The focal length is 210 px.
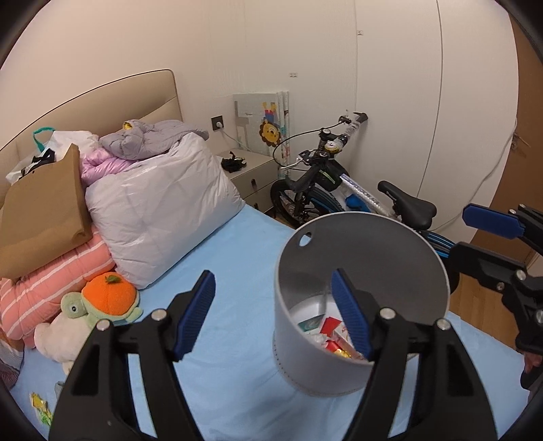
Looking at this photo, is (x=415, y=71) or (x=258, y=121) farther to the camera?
(x=258, y=121)

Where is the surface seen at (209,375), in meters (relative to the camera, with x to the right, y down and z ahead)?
(-0.135, 0.328, 0.337)

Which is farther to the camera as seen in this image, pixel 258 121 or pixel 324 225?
pixel 258 121

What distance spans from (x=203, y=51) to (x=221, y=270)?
1.225m

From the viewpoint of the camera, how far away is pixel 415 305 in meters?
0.248

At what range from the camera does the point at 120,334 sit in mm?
61

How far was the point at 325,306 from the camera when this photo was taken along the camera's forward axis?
444 millimetres

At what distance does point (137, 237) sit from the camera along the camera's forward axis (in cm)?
46.8

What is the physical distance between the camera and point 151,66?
2.366 feet

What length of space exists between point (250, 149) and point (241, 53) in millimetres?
722

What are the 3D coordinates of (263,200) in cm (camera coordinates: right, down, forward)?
(-6.2, -12.6, 133.1)

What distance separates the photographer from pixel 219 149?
1340 millimetres

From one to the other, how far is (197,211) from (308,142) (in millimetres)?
840

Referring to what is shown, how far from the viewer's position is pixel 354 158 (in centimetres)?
98.1

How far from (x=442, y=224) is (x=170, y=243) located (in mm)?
1185

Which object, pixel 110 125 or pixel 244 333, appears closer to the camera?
pixel 244 333

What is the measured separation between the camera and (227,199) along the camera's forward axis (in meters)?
0.692
